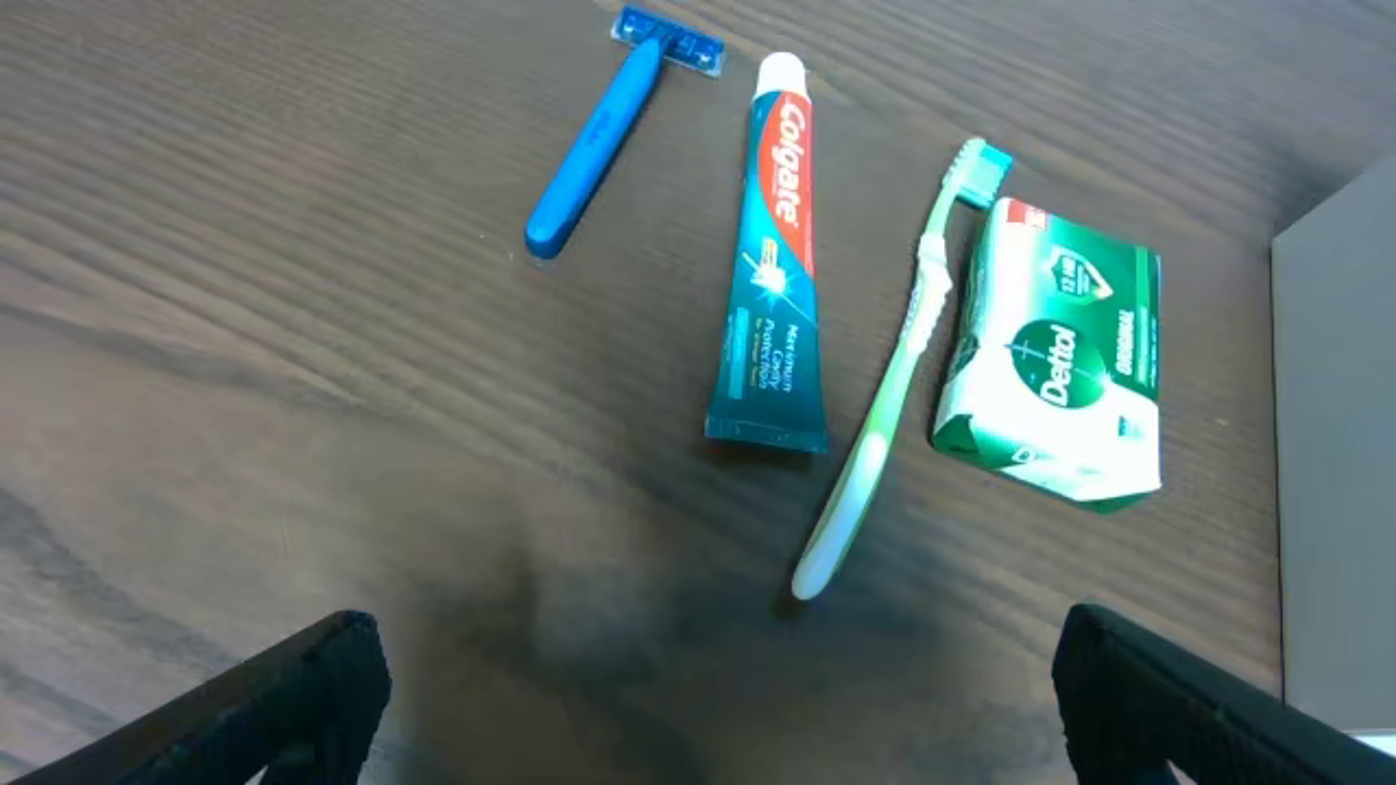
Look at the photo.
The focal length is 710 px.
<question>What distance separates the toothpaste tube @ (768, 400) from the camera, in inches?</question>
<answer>About 7.7 inches</answer>
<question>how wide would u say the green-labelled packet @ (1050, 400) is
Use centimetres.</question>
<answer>About 5.4 centimetres</answer>
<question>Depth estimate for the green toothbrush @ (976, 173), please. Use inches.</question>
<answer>About 9.9 inches</answer>
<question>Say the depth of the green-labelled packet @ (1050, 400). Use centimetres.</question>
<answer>About 18.7 centimetres</answer>
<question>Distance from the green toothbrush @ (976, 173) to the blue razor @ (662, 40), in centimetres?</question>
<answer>About 12.3 centimetres</answer>
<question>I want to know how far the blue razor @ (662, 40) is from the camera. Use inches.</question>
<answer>About 10.1 inches</answer>
